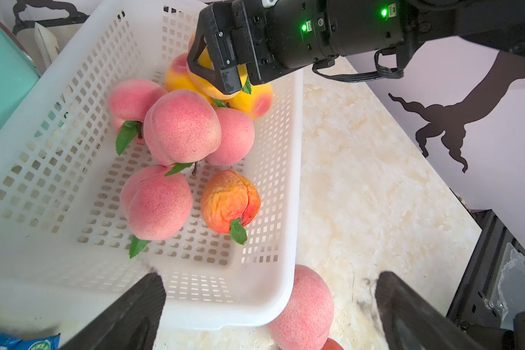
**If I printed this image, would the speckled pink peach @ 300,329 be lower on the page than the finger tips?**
yes

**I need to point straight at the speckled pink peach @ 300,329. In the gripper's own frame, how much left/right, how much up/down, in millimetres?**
right: 34 millimetres, down: 161 millimetres

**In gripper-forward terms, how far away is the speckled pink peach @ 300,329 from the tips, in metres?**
about 0.071 metres

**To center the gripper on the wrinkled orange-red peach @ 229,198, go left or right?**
left

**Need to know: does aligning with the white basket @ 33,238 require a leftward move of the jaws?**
yes

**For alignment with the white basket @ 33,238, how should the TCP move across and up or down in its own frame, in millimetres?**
left: 207 millimetres, down: 64 millimetres

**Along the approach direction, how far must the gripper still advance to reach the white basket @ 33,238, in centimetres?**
about 8.9 centimetres

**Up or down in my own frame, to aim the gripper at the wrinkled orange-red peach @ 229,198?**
down

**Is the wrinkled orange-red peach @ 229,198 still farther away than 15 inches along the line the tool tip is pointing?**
no

